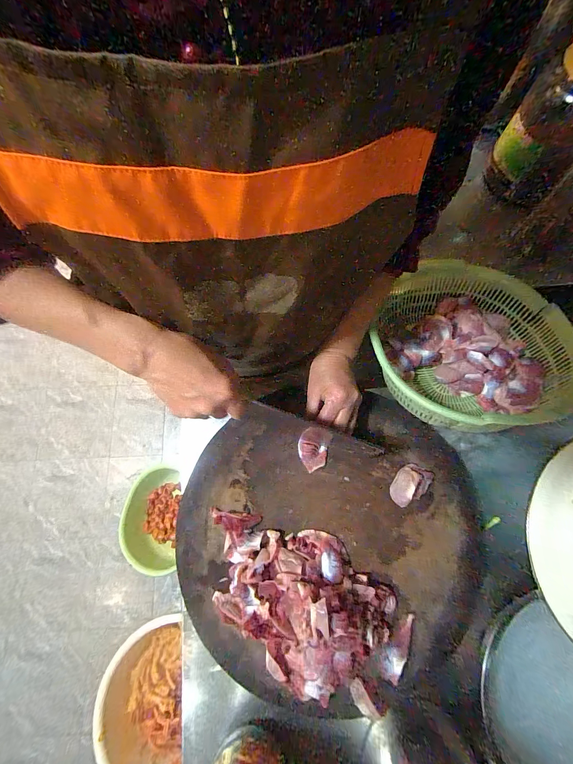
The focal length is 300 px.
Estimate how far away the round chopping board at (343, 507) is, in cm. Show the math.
Edge pixels: (301, 393), (303, 715)
Actual span ≈ 41.7 cm
Apparent span = √((303 - 301)² + (715 - 393)²) = 322 px
Distance from the camera = focal length · actual span / apparent span = 300 · 41.7 / 322 = 38.9 cm
